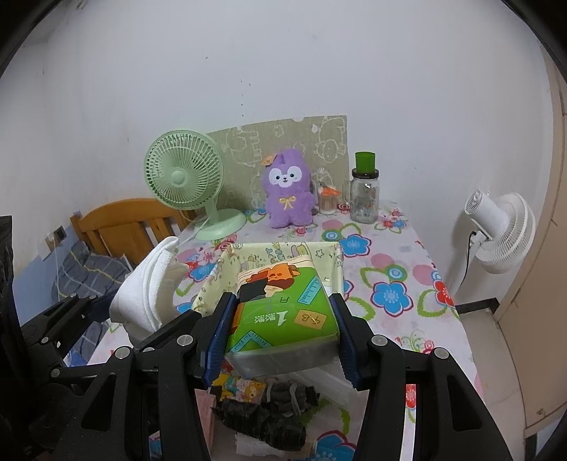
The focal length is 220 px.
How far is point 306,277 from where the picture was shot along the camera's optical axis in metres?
0.122

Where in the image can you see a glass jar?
(365, 195)

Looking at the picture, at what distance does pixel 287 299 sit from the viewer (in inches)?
4.25

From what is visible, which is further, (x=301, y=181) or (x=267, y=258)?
(x=301, y=181)

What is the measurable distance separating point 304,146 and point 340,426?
0.658 m

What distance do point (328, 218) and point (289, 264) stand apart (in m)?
0.498

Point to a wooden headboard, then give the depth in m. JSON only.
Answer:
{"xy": [128, 227], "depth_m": 0.833}

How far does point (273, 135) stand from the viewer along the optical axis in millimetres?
596

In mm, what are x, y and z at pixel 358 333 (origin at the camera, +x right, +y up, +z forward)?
(32, -37, 81)

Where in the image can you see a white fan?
(503,231)

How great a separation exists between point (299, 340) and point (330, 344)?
0.014 meters

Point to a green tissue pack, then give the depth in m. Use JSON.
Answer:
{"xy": [283, 304], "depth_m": 0.104}

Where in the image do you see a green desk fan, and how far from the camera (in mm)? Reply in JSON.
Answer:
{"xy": [187, 184], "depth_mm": 475}

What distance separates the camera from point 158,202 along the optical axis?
28.83 inches

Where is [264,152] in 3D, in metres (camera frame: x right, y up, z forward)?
(-0.054, 0.279, 0.631)

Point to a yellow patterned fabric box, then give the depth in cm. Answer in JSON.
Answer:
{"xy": [262, 255], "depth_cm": 37.9}

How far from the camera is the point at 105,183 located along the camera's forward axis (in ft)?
2.472

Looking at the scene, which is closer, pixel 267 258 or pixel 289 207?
pixel 267 258

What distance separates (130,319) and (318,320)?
0.109 m

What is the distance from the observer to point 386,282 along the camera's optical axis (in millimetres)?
379

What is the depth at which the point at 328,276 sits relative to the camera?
375mm

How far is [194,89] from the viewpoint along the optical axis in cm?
52.4

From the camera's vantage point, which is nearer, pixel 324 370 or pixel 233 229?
pixel 324 370
